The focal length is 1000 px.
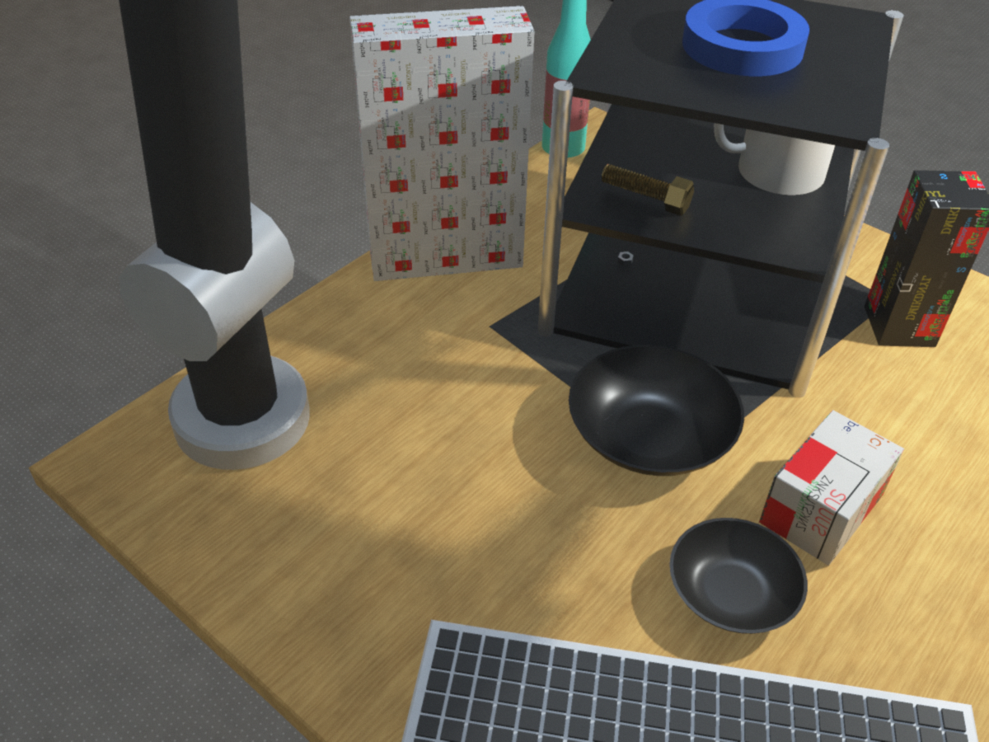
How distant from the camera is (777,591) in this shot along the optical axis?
0.865m

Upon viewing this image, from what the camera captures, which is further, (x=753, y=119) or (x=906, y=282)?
(x=906, y=282)

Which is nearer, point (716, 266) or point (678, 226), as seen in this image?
point (678, 226)

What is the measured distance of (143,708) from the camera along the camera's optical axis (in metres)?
1.583

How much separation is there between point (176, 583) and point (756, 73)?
0.689m

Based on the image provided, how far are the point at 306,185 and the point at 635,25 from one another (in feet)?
5.768

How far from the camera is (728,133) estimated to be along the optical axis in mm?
1118

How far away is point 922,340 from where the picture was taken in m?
1.093

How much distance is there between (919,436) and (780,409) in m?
0.138

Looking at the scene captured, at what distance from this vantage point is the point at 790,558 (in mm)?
869

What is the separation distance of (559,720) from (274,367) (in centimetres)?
45.4

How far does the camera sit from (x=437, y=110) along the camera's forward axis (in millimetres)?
1023

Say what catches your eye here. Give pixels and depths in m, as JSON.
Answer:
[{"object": "nut", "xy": [625, 259], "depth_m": 1.173}]

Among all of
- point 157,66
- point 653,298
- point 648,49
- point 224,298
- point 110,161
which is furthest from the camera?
point 110,161

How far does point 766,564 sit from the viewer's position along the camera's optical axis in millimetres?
883

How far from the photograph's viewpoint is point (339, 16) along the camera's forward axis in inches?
130.66

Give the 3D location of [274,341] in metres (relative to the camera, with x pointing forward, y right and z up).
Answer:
(1.088, -0.240, 0.032)

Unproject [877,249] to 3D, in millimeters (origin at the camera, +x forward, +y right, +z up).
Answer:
(1225, 468, 149)
